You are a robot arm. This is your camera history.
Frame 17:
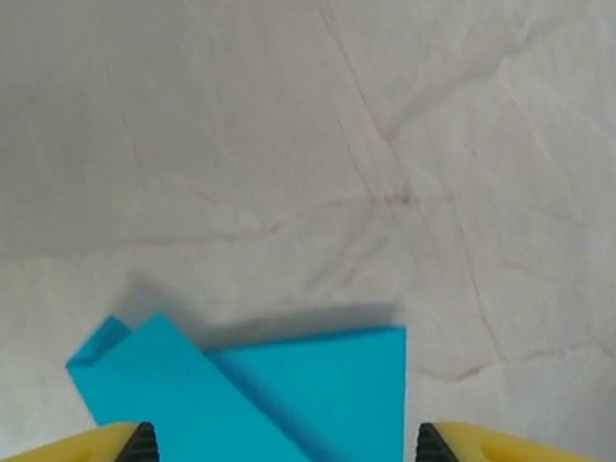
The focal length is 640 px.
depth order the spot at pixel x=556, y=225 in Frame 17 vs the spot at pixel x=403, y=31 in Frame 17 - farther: The spot at pixel x=556, y=225 in Frame 17
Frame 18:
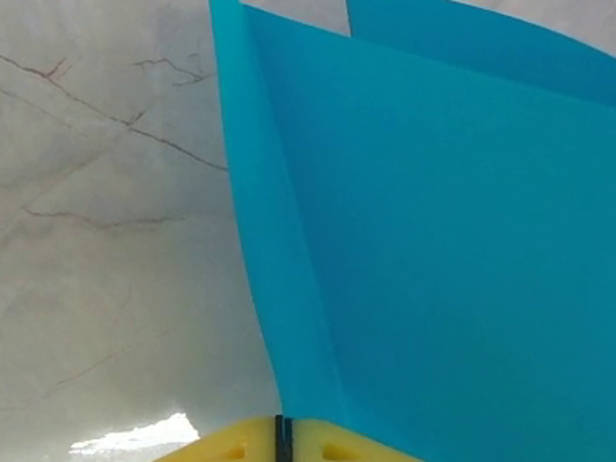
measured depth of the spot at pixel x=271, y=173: 11.6 centimeters
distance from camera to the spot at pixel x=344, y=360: 12.5 centimeters
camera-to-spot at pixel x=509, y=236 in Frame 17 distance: 17.9 centimeters
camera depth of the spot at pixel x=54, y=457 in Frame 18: 11.1 centimeters
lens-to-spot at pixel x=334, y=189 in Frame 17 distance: 15.5 centimeters
